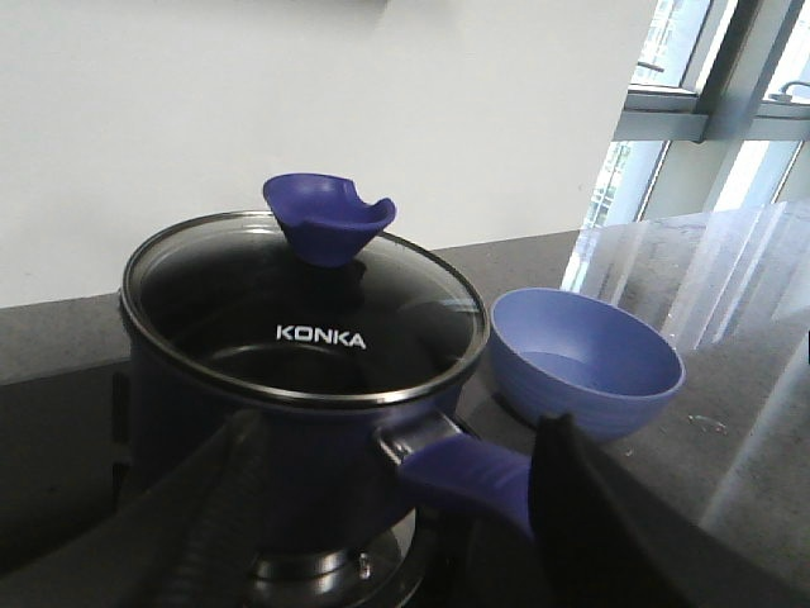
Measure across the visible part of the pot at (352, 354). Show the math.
Real size ≈ 16.8 cm
Edges: (308, 175), (337, 549)
Size in the image = sqrt((337 - 308)^2 + (549 - 175)^2) = 375 px
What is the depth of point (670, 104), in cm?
146.3
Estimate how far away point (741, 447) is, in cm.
51.1
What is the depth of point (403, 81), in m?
0.599
